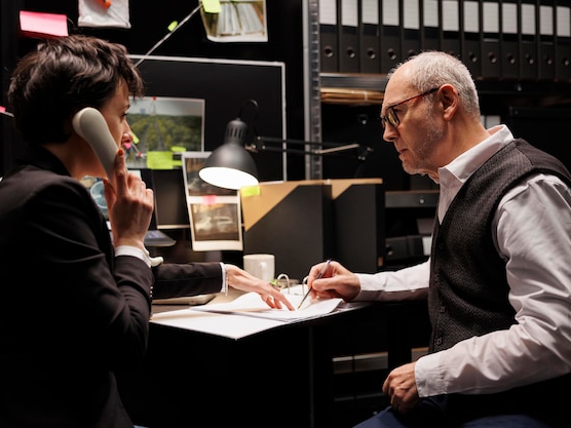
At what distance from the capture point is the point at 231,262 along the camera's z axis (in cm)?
236

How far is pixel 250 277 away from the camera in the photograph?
1.71 metres

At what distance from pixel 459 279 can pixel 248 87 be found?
1.41 metres

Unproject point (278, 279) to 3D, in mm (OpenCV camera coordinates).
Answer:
(-20, 193, 2041)

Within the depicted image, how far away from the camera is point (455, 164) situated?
4.72ft

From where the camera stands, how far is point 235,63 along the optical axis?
8.37 ft

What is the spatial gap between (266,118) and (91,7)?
2.38 ft

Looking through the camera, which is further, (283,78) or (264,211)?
(283,78)

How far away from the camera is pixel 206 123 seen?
250 centimetres

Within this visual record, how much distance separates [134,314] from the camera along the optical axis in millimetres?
989

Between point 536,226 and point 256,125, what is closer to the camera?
point 536,226

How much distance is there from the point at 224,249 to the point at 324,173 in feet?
2.28

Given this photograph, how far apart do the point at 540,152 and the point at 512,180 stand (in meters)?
0.13

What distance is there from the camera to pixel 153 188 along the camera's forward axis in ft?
7.59

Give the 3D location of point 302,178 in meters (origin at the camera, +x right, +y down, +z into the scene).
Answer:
(0.07, -0.14, 2.71)

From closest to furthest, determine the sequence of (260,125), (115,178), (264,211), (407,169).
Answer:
(115,178) < (407,169) < (264,211) < (260,125)

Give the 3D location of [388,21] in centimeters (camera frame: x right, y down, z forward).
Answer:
(36, -68, 243)

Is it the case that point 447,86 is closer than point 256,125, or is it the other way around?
point 447,86

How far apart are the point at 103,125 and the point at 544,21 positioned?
206cm

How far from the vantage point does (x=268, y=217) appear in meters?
2.20

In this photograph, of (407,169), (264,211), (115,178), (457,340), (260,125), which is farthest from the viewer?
(260,125)

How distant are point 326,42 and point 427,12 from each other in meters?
0.39

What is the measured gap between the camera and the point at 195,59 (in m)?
2.50
